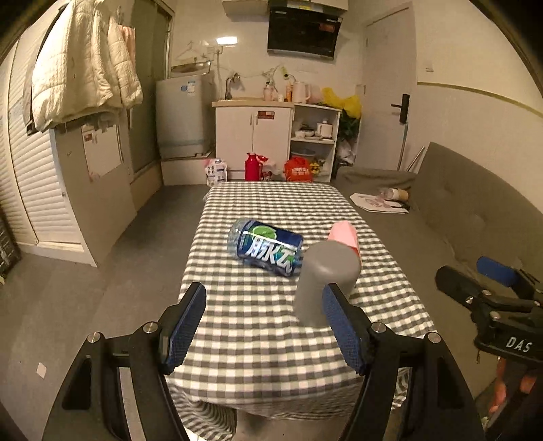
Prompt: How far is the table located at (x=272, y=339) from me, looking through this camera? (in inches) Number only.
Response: 9.3

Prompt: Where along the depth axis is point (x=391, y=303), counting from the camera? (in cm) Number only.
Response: 27.8

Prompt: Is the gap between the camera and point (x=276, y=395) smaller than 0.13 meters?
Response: no

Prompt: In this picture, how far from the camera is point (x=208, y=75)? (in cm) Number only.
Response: 157.1

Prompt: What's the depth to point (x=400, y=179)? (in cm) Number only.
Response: 109.1

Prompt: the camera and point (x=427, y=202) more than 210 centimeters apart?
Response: no

